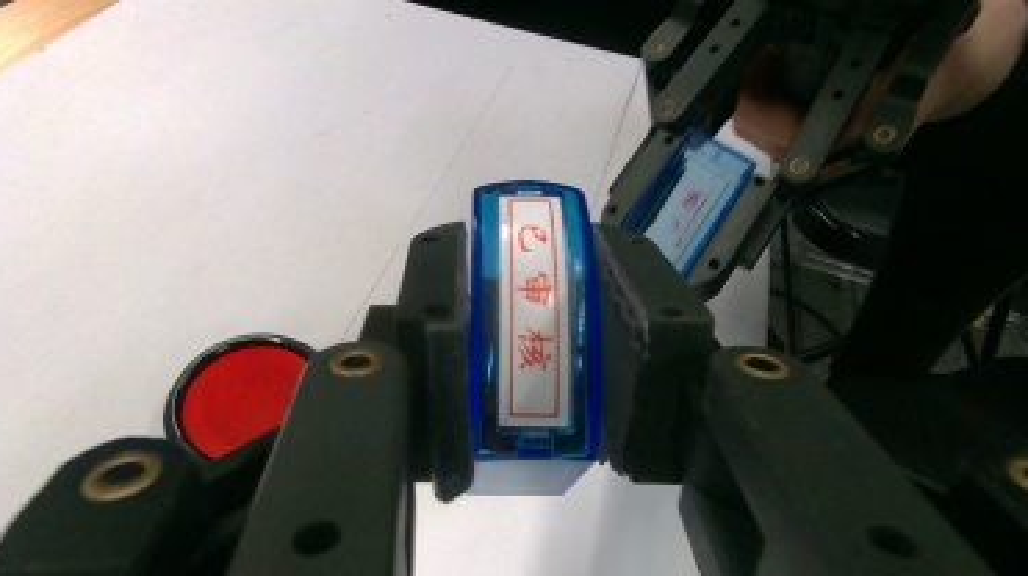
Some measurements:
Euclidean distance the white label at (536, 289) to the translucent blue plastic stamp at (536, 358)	0.5in
